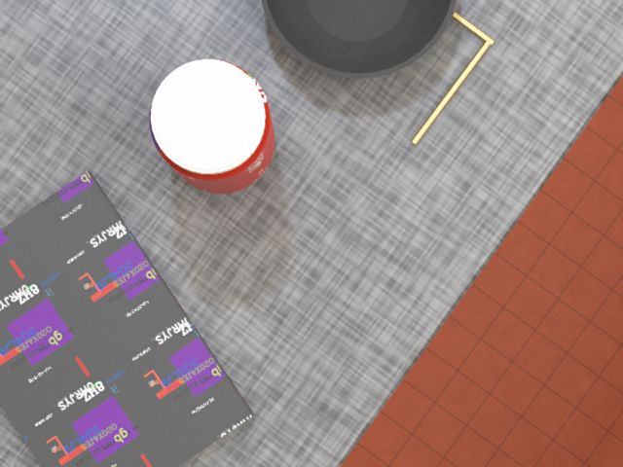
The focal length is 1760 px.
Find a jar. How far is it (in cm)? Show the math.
Location: (213, 125)
Opposite edges: (172, 167), (257, 83)
Apparent size = sqrt((257 - 172)**2 + (167 - 83)**2) = 120 px
Actual size ~ 6.3 cm
Distance from the camera = focal length * actual size / apparent size = 1760 * 6.3 / 120 = 92.4 cm
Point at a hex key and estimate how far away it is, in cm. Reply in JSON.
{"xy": [459, 79], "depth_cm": 103.4}
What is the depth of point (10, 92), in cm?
103.7
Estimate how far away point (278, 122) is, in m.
1.036
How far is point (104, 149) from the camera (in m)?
1.036
